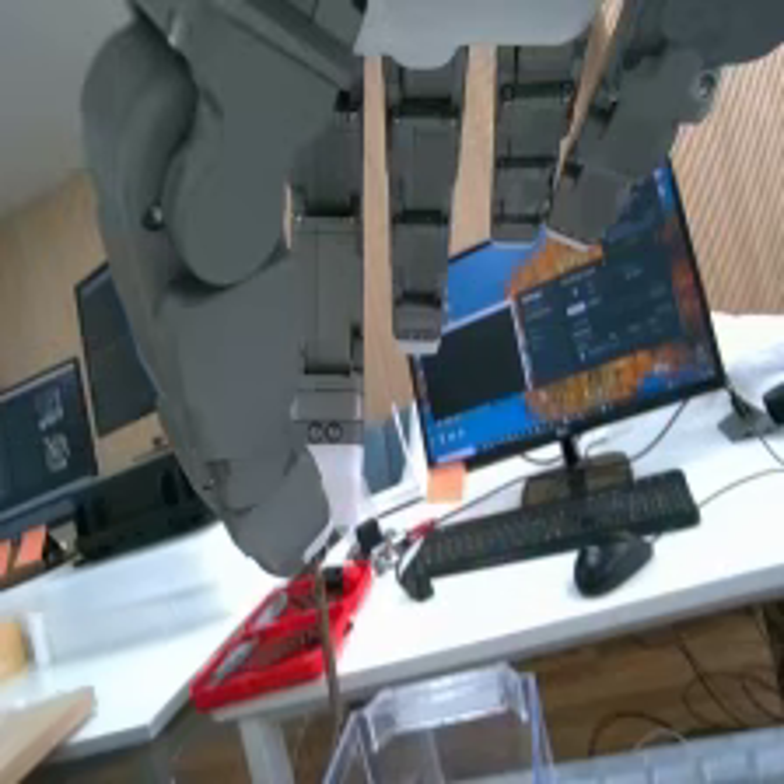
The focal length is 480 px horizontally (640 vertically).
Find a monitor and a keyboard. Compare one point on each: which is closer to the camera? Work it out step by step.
Monitor: pixel (551, 337), depth ≈ 90.8 cm
Keyboard: pixel (663, 502), depth ≈ 67.7 cm
Compare the depths: 67.7 < 90.8
Closer: keyboard
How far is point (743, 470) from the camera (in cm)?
71.1
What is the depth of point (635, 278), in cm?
85.2
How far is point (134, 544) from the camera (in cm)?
104.6
